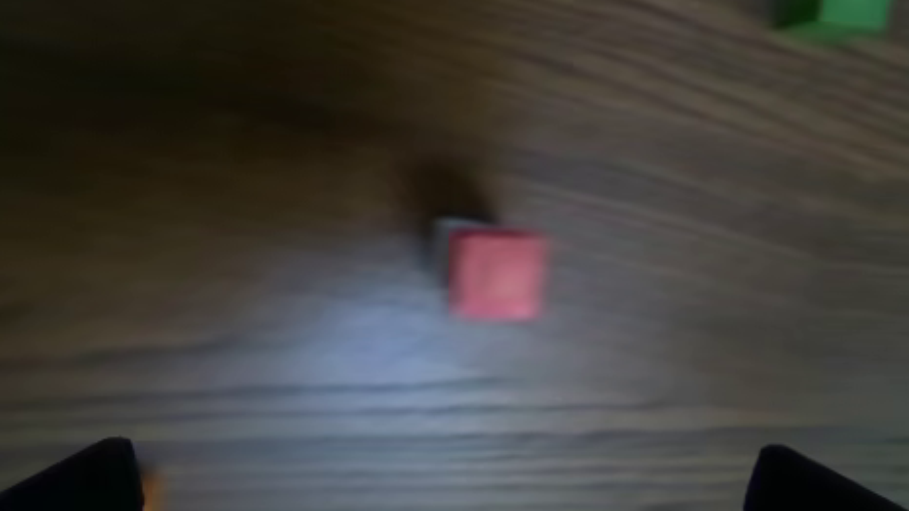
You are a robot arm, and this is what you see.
Input: is it lined up with the small red cube at pixel (x=496, y=274) within 3 centimeters or not
Output: yes
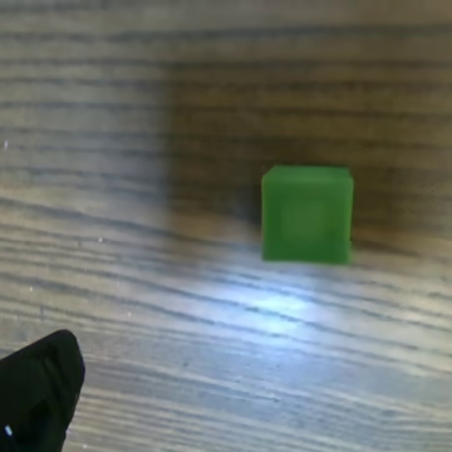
Input: is it lined up with the small green cube within 1 centimeter or not
Output: no
